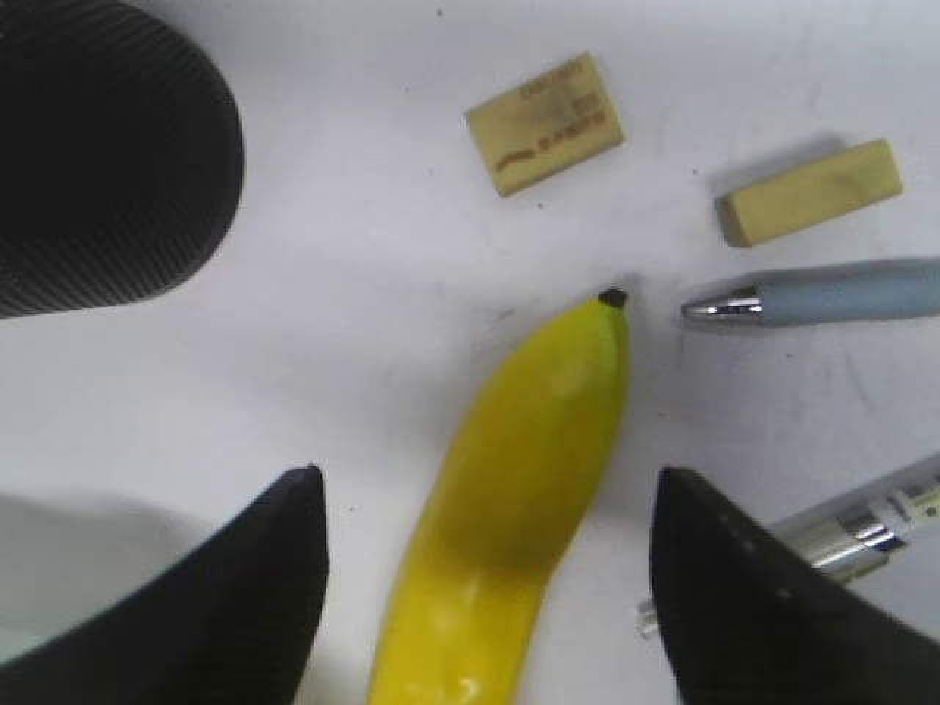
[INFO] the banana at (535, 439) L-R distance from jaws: Right 1.1 cm.
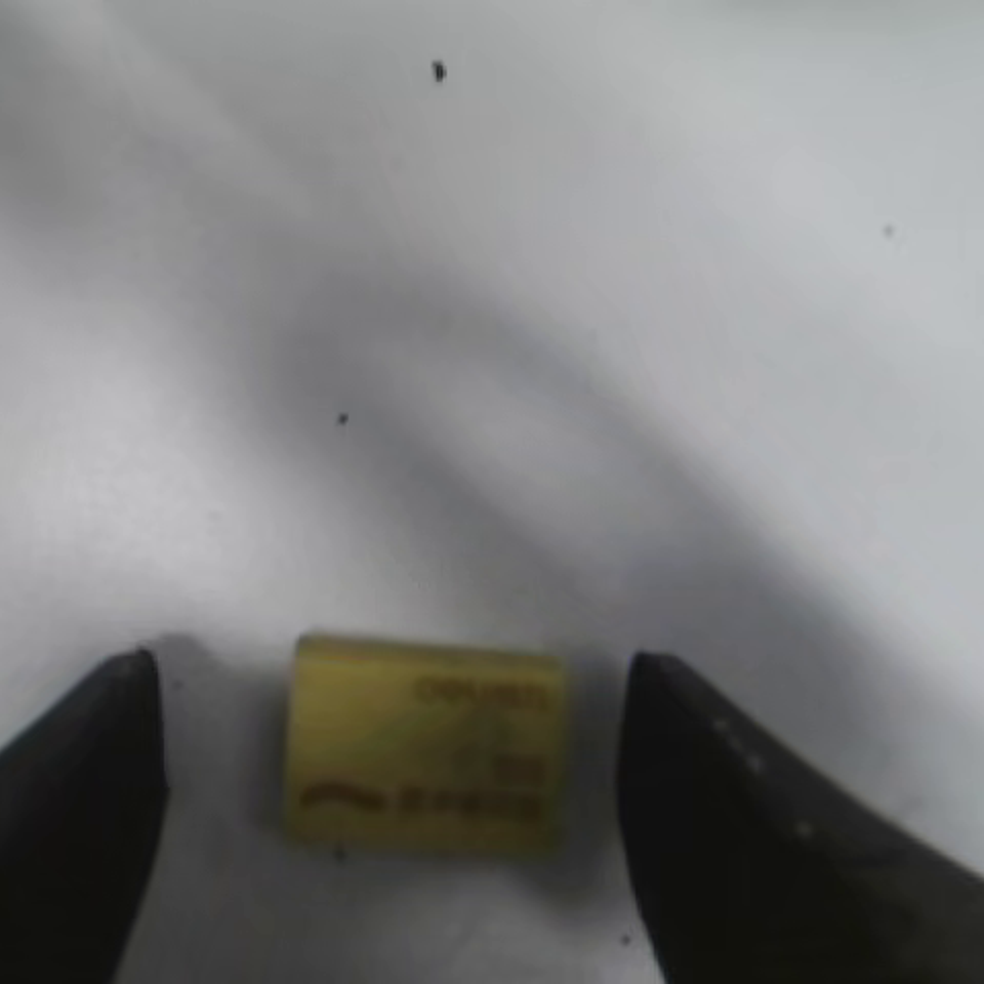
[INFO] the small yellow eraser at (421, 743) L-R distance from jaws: Right 0.4 cm.
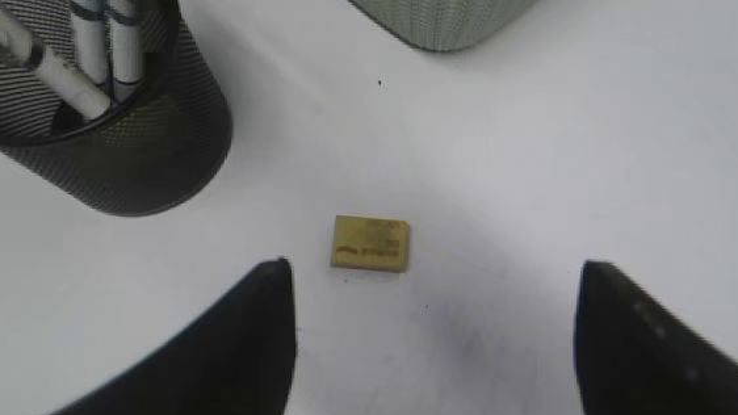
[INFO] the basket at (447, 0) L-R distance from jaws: Right 0.7 cm.
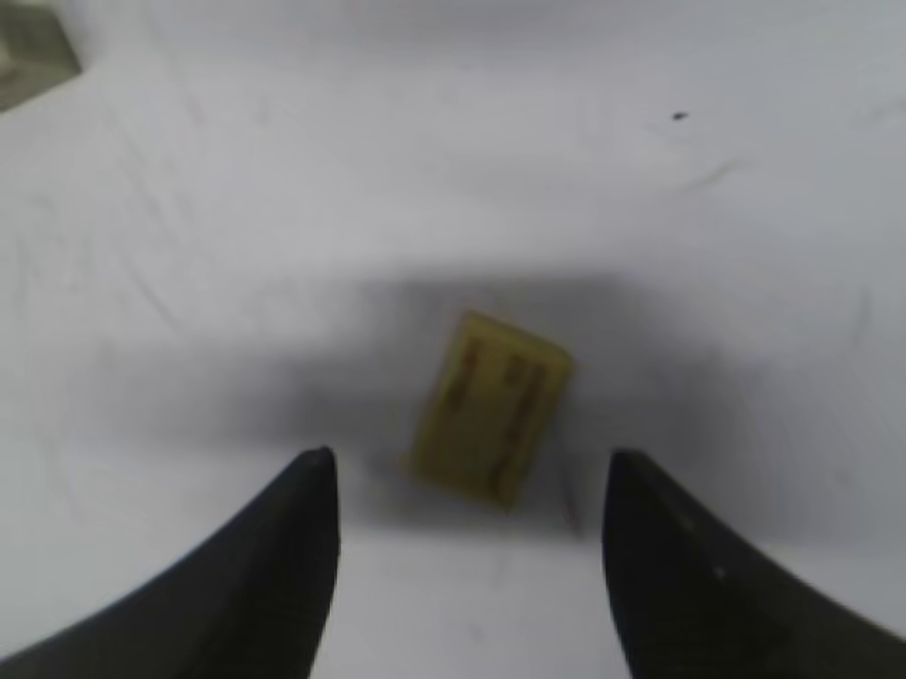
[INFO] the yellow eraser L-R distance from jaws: Right 0.5 cm.
